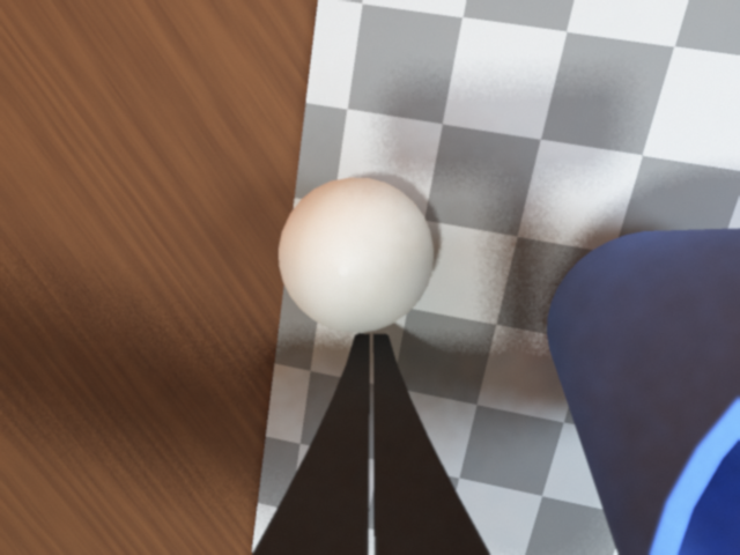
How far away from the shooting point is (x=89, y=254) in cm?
16.5

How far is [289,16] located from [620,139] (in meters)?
0.108

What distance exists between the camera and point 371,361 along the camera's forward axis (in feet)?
0.524

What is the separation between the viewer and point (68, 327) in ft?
0.568

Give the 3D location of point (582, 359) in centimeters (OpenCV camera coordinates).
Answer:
(4.7, 1.8, 10.0)

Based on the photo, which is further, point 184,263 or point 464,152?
point 184,263

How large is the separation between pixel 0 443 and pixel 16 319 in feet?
0.190

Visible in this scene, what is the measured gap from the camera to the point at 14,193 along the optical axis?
16.3 cm

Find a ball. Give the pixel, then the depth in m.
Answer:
(356, 254), 0.107 m

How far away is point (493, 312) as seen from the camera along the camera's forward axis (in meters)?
0.151

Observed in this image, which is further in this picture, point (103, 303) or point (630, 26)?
point (103, 303)

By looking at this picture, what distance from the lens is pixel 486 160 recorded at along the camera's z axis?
141mm

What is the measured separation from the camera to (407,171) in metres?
0.144

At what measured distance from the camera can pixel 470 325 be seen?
153 mm

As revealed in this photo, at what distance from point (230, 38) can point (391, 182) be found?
6.8 centimetres

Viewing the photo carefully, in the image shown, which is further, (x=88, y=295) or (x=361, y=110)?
(x=88, y=295)

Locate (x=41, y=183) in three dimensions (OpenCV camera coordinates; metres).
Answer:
(-0.118, -0.034, 0.161)
